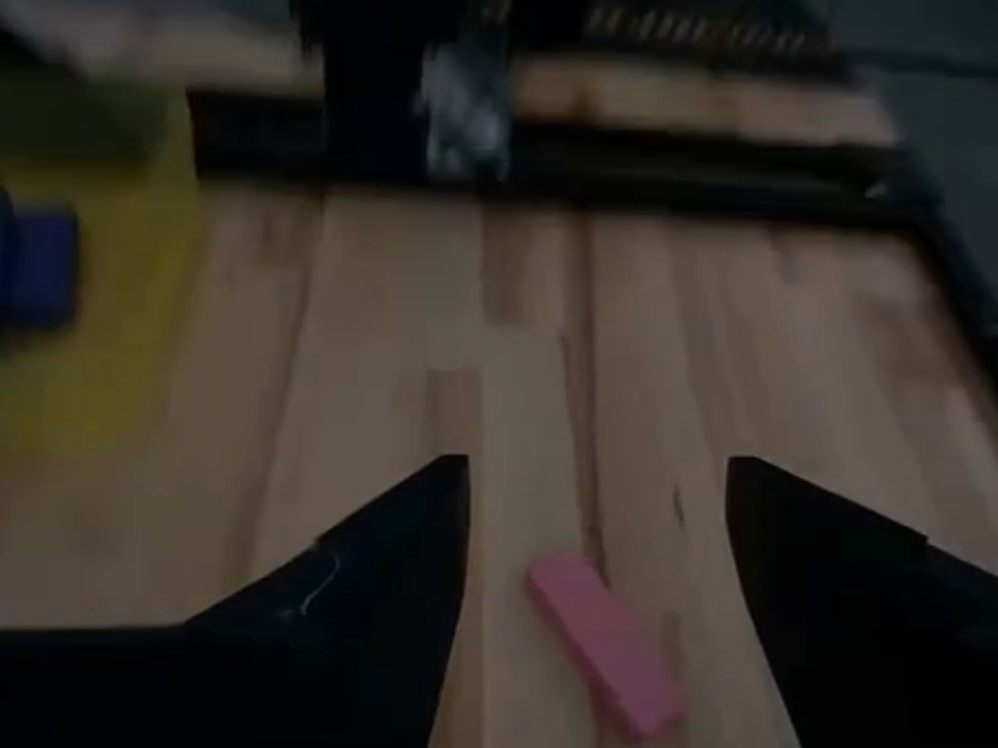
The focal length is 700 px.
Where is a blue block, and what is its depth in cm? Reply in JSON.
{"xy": [48, 229], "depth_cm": 37.1}
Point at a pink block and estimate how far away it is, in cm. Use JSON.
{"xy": [589, 617], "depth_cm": 28.9}
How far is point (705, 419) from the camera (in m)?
0.366
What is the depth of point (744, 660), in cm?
28.9
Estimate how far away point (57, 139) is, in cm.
37.2
